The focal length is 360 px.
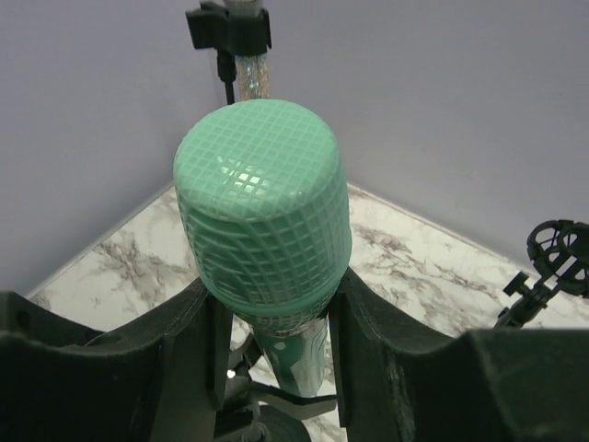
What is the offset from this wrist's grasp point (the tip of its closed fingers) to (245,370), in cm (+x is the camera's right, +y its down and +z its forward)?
(-1.9, 5.3, 2.9)

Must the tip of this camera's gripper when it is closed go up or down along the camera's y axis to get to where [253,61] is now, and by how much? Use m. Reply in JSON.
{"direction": "up", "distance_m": 0.212}

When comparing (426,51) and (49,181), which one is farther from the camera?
(49,181)

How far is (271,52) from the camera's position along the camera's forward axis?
1.998ft

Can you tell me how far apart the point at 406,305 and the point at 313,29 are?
436 mm

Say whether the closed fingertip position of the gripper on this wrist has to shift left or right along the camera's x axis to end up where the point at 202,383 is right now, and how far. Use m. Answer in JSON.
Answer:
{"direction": "left", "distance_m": 0.020}

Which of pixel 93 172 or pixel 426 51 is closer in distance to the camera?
pixel 426 51

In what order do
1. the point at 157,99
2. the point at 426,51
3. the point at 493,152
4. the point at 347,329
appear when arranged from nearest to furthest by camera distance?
the point at 347,329, the point at 426,51, the point at 493,152, the point at 157,99

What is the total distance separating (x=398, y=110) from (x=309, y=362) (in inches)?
18.83

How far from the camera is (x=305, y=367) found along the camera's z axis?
15.4 centimetres

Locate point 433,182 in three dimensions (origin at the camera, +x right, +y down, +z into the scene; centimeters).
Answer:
(22.3, -6.6, 59.2)

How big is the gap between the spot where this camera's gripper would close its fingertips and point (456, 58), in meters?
0.43

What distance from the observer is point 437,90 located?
0.49 meters

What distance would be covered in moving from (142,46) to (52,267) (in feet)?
1.26

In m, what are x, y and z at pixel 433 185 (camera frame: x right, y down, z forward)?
(0.226, -0.062, 0.596)

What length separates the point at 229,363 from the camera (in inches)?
7.05

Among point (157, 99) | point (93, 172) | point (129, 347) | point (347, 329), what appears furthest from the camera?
point (157, 99)

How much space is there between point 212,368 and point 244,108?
0.07 m

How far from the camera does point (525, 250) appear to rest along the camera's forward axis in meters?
0.57

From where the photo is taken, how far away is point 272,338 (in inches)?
4.95

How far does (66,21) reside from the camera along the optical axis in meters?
0.46

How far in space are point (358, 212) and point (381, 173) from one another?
0.08 metres

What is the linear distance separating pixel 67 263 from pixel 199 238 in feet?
2.02

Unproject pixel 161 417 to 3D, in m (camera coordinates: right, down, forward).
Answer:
(-0.026, 0.038, 0.069)

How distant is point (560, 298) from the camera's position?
547 millimetres

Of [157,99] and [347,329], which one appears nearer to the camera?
[347,329]

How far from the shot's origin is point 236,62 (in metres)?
0.44
